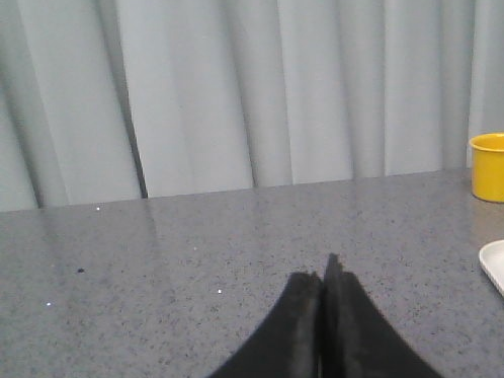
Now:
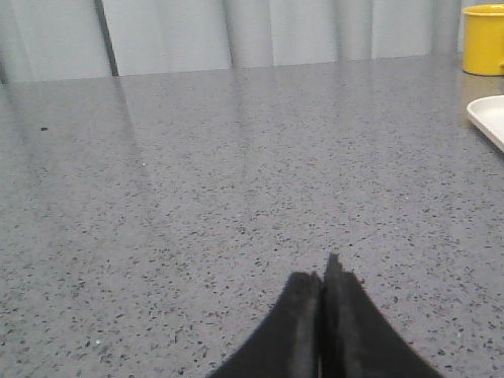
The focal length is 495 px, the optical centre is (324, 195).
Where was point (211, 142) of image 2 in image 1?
[236, 290]
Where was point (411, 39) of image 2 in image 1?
[422, 156]
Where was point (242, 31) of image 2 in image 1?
[263, 154]
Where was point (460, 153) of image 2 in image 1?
[475, 311]
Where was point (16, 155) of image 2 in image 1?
[55, 306]
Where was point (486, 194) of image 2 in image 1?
[501, 369]
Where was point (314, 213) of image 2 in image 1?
out of view
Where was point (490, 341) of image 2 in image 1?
out of view
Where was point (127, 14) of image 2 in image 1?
[157, 144]
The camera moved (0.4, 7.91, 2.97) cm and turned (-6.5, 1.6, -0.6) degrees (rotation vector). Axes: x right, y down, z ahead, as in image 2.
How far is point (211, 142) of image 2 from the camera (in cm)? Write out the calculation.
Match in image 1: (236, 290)
Lens distortion: small
Without the rotation = (236, 290) rotated by (6.5, -1.6, 0.6) degrees = (222, 232)
Shift in y = 232 - 142 = 90 px
Pixels from centre = 232 - 195 = 37 px
Depth = (focal length × move down - pixels from centre × move ahead) / shift = (495 × 7.91 - 37 × 2.97) / 90 = (3915.45 - 109.89) / 90 = 3805.56 / 90 = 42.3 cm
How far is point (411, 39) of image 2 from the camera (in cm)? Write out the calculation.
Match in image 1: (422, 156)
Lens distortion: small
Without the rotation = (422, 156) rotated by (6.5, -1.6, 0.6) degrees = (410, 100)
Shift in y = 100 - 39 = 61 px
Pixels from centre = 100 - 195 = -95 px
Depth = (focal length × move down - pixels from centre × move ahead) / shift = (495 × 7.91 - (-95) × 2.97) / 61 = (3915.45 - (-282.15)) / 61 = 4197.6 / 61 = 68.8 cm
